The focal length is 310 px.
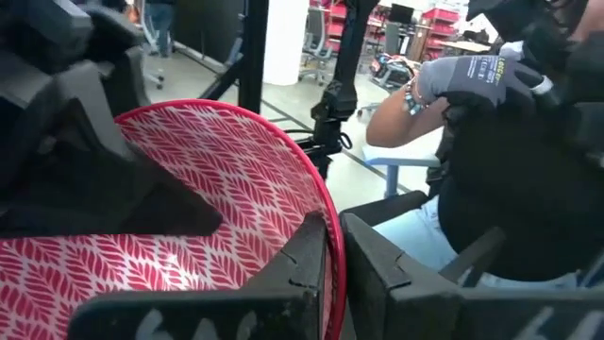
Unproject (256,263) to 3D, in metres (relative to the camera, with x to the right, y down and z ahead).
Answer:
(-0.020, 0.037, 0.126)

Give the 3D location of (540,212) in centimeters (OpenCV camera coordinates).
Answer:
(41.8, 6.9, 53.6)

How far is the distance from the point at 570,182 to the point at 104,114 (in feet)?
2.082

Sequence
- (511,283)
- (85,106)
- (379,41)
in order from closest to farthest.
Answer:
(85,106) < (511,283) < (379,41)

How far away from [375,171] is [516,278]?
1.828 meters

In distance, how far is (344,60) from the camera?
2.082 ft

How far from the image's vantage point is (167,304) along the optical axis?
0.034 metres

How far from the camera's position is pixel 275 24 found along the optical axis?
305.4cm

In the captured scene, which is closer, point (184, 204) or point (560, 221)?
point (184, 204)

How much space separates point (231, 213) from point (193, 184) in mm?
22

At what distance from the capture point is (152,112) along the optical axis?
0.120 metres

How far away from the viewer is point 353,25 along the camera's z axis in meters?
0.585

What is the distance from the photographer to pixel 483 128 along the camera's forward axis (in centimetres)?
55.9

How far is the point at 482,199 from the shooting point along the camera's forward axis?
2.009 feet

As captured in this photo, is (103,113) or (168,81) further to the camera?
(168,81)

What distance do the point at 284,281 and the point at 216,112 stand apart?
0.244ft

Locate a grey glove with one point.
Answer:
[472, 80]

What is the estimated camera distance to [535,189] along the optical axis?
52.8 cm
